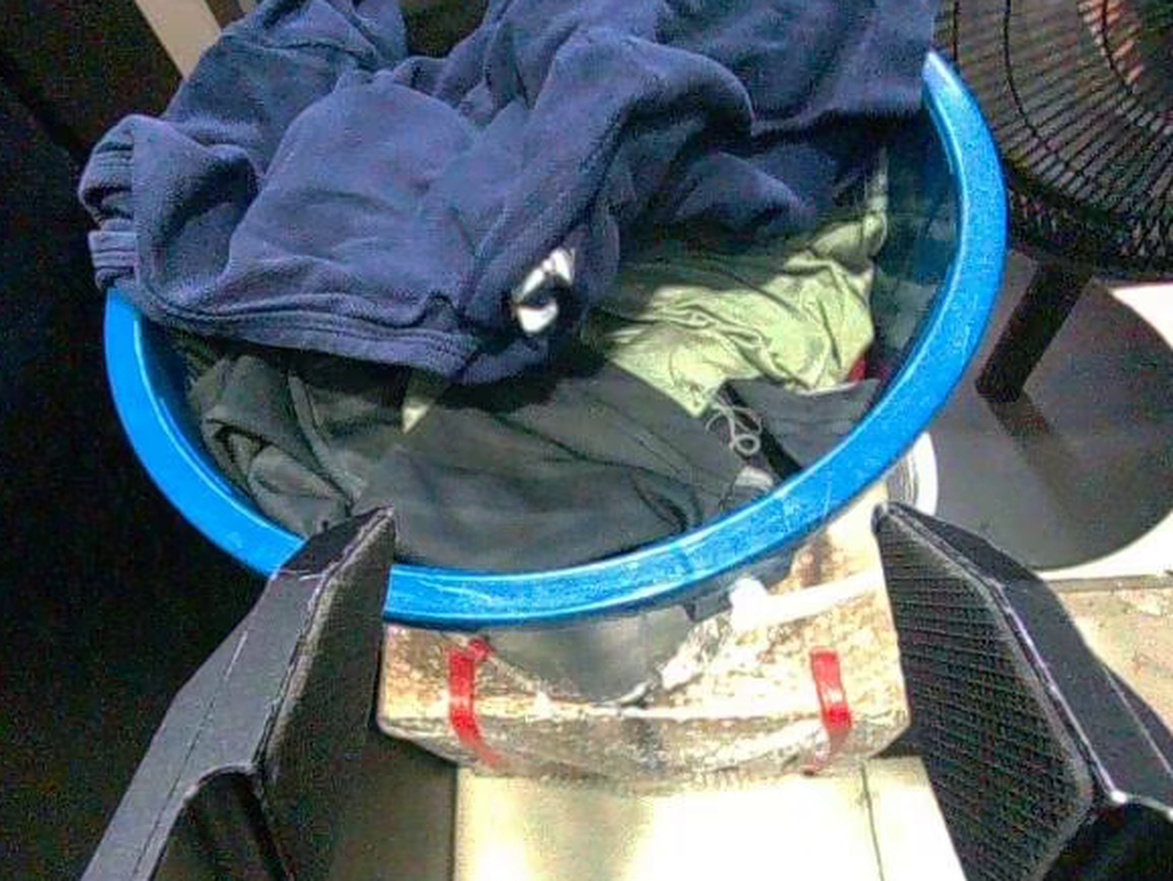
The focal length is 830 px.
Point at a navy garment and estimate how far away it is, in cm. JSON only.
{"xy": [341, 195], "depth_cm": 28.1}
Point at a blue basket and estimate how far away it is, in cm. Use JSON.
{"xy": [962, 230], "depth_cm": 25.8}
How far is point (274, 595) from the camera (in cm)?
8.6
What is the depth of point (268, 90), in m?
0.316
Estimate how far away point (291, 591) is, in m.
0.086
